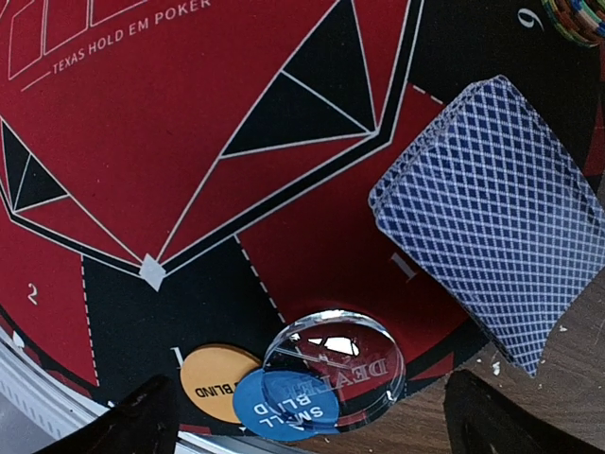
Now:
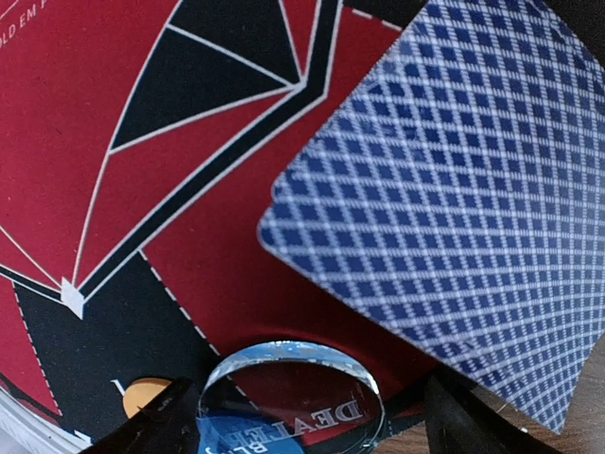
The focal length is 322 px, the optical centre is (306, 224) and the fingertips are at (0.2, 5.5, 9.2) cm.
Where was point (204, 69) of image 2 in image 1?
[307, 109]
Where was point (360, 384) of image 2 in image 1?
[390, 346]
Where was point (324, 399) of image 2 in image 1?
[362, 357]
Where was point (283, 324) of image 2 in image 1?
[338, 298]
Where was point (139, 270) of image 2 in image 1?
[229, 251]
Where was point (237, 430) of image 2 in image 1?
[291, 384]
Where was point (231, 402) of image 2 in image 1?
[290, 359]
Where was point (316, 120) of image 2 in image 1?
[384, 158]
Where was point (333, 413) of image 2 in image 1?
[367, 369]
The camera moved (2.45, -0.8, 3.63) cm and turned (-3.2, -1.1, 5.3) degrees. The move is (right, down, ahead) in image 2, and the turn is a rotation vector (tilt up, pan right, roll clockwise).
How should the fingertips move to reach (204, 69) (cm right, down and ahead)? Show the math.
Same point in image 1: (307, 109)
Lens distortion: too large to triangulate
Estimated depth ~ 7.2 cm
Right of the camera ~ -2.6 cm
Down from the camera ~ -3.9 cm
Offset = (right, down, depth) - fingertips = (-2.6, -3.9, 7.2) - (0.2, 5.5, 9.2) = (-2.8, -9.4, -2.0) cm
Is that point where the fingertips would close? no
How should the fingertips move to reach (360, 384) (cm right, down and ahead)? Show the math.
Same point in image 1: (390, 346)
Lens distortion: large, but it mostly cancels out here
With the camera's turn undone = (390, 346) rotated by (3.2, 1.1, -5.3) degrees = (405, 318)
Shift in y = 318 - 384 = -66 px
Pixels from centre = 318 - 224 = 94 px
Depth = (focal length * move down - pixels from centre * move ahead) / shift = (322 * (-0.8) - 94 * 3.63) / (-66) = (-257.6 - 341.22) / (-66) = -598.82 / (-66) = 9.1 cm
Right of the camera ~ 1.7 cm
Down from the camera ~ 5.0 cm
Offset = (right, down, depth) - fingertips = (1.7, 5.0, 9.1) - (0.2, 5.5, 9.2) = (1.5, -0.5, -0.1) cm
Is that point where the fingertips would close? yes
